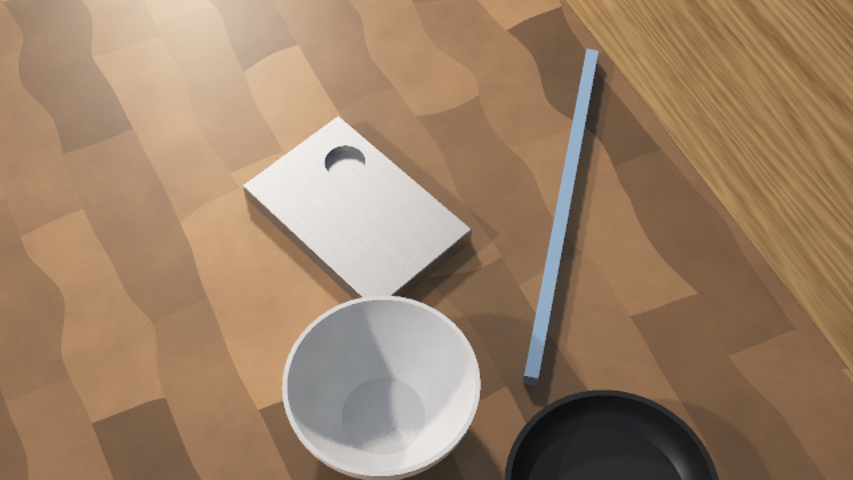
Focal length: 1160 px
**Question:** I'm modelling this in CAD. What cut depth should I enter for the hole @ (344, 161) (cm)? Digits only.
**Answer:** 0.6

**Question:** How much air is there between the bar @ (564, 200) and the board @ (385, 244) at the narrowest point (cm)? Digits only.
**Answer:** 4.8

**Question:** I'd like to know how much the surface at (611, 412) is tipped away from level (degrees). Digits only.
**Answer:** 56

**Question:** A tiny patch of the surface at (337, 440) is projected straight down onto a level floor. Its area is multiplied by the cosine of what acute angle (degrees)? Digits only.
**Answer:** 44

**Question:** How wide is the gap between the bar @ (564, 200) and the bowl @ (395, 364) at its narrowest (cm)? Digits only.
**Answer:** 3.9

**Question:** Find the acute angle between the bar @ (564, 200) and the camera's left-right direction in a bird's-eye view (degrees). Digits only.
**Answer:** 78

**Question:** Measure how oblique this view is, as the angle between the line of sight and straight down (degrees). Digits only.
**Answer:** 32

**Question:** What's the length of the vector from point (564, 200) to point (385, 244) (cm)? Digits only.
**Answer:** 11.6

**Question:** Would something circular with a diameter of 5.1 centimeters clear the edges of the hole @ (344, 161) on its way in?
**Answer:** no

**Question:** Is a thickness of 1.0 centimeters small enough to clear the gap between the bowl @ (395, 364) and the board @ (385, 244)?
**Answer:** yes

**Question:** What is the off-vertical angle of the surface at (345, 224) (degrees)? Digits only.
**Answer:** 90

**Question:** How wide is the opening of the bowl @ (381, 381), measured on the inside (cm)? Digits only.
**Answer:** 10.0

